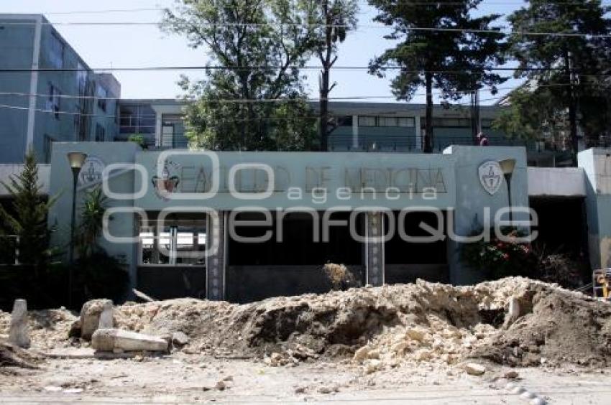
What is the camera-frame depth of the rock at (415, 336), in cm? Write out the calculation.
Edge pixels: (406, 331), (425, 337)
Real size parallel to the image plane ≈ 37.1 cm
Apparent size = sqrt((425 - 406)^2 + (337 - 331)^2) = 20 px
Focal length ≈ 620 px
Distance = focal length * real size / apparent size = 620 * 37.1 / 20 = 1150.1 cm
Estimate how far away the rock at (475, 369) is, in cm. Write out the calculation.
Edge pixels: (464, 367), (485, 372)
Real size parallel to the image plane ≈ 34.7 cm
Apparent size = sqrt((485 - 464)^2 + (372 - 367)^2) = 22 px
Distance = focal length * real size / apparent size = 620 * 34.7 / 22 = 977.9 cm
